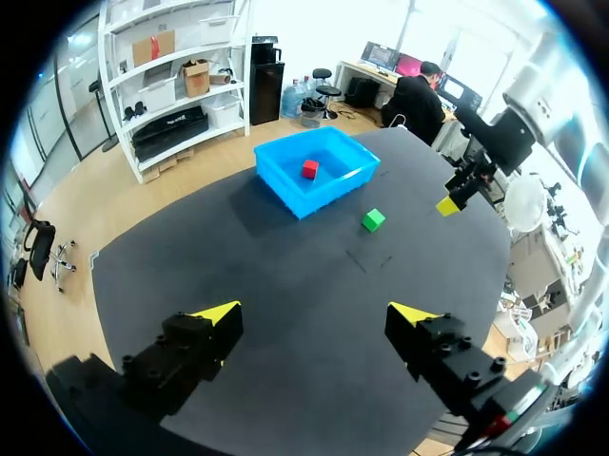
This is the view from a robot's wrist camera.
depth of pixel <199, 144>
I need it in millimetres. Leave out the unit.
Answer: 1544
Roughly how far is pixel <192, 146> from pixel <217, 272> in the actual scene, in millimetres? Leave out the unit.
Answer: 1708
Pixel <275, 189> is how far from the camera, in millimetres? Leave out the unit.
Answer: 389
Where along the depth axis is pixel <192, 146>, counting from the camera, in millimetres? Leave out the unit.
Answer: 1448
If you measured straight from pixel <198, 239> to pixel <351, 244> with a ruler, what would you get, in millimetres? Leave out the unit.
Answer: 279
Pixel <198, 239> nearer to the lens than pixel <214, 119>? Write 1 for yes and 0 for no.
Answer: 1
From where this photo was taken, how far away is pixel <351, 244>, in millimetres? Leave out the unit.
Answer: 363
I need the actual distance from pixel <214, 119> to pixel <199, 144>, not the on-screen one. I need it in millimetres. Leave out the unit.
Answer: 309
